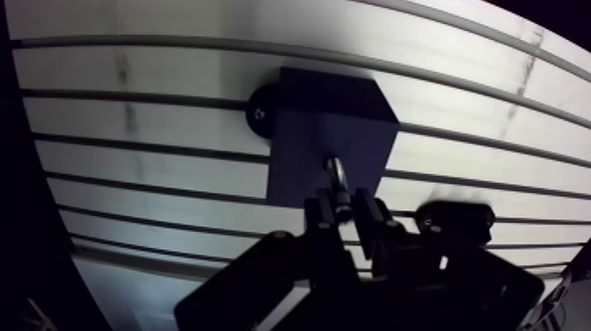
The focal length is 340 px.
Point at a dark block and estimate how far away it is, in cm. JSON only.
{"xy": [335, 121], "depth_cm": 19.4}
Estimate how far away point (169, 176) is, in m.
0.309
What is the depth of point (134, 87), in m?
0.252
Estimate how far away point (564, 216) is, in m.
0.348
